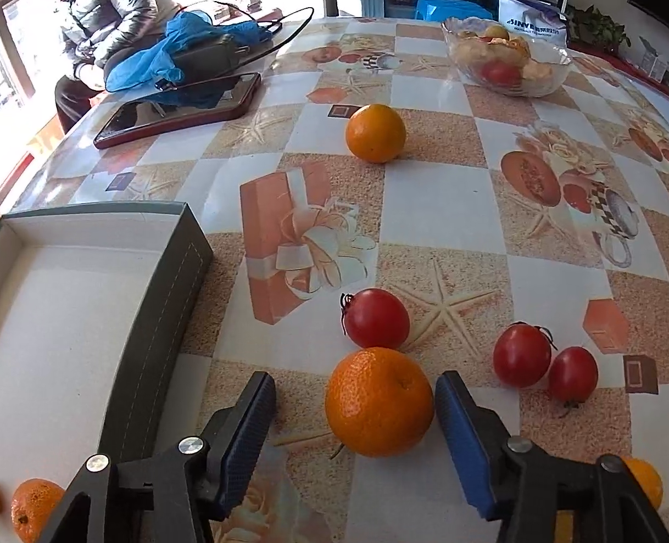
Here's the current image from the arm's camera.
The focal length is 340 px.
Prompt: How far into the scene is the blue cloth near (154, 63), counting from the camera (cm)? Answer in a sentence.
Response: The camera sees the blue cloth near (154, 63) at a depth of 26.6 cm.

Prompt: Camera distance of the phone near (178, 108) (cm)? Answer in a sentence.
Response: Relative to the camera, the phone near (178, 108) sits at a depth of 24.7 cm.

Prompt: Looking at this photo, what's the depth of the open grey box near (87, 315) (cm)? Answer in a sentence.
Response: From the viewpoint of this photo, the open grey box near (87, 315) is 14.6 cm away.

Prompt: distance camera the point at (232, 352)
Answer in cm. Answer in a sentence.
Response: The estimated depth of the point at (232, 352) from the camera is 13.2 cm.

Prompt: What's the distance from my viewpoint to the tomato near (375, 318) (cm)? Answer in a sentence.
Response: The z-distance from the camera to the tomato near (375, 318) is 11.7 cm.

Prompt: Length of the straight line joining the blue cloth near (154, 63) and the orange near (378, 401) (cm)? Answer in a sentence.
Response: The direct distance between the blue cloth near (154, 63) and the orange near (378, 401) works out to 37.1 cm.

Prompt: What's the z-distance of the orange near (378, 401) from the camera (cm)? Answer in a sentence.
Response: The orange near (378, 401) appears at a camera distance of 9.0 cm.

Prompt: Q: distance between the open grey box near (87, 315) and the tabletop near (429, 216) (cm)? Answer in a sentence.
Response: The segment joining the open grey box near (87, 315) and the tabletop near (429, 216) has a length of 18.9 cm.

